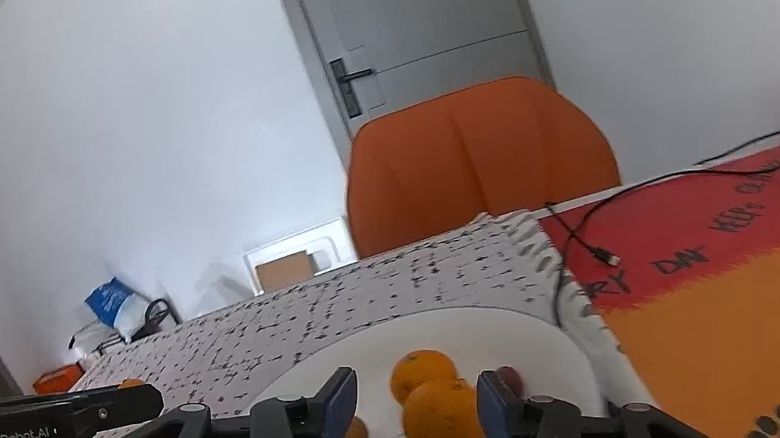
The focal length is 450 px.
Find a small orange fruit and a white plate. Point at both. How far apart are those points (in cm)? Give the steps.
Small orange fruit: at (419, 367), depth ≈ 24.2 cm
White plate: at (483, 340), depth ≈ 26.0 cm
Gap across the image ≈ 3.9 cm
Depth gap = 26.0 - 24.2 = 1.8 cm
Total distance = sqrt(gap across the image^2 + depth gap^2) = sqrt(3.9^2 + 1.8^2) = 4.3 cm
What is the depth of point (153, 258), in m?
1.798
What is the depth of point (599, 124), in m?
1.318
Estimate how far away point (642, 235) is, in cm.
37.8
